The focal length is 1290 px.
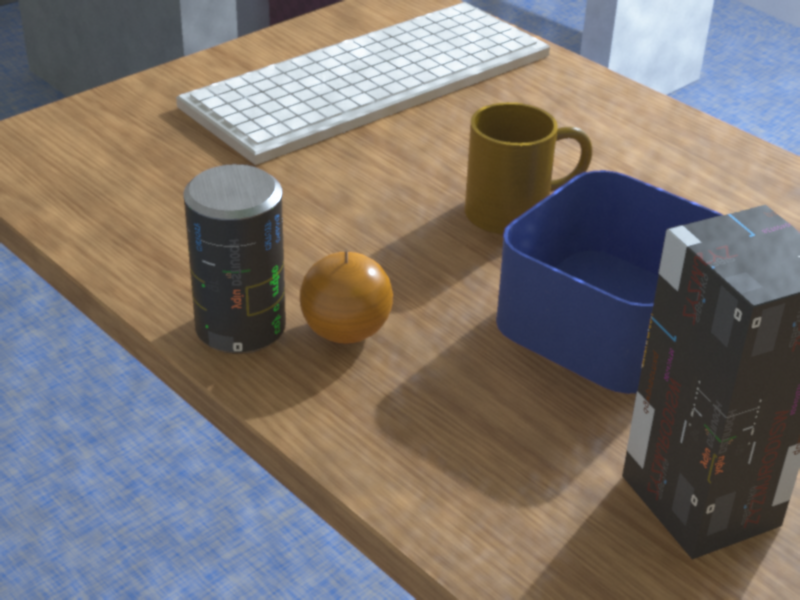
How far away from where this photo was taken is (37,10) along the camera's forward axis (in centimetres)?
299.2

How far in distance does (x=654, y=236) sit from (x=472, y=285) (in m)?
0.14

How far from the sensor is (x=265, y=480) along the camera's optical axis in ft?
6.78

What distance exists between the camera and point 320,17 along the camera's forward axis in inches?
53.99

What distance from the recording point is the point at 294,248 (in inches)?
40.47

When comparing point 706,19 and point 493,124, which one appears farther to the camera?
point 706,19

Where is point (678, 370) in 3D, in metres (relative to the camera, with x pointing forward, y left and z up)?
(0.740, -0.160, -0.040)

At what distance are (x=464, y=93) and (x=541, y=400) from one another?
446mm

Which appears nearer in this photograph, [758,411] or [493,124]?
[758,411]

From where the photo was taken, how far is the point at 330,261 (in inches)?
35.86

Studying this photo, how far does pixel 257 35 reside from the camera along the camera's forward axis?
4.372ft

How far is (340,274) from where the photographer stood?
0.90 metres

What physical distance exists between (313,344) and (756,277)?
1.171 ft

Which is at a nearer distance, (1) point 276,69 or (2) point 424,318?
(2) point 424,318

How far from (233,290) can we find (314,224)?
0.617 ft

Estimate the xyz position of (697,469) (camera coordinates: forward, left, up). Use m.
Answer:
(0.747, -0.172, -0.098)

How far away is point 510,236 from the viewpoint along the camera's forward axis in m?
0.93
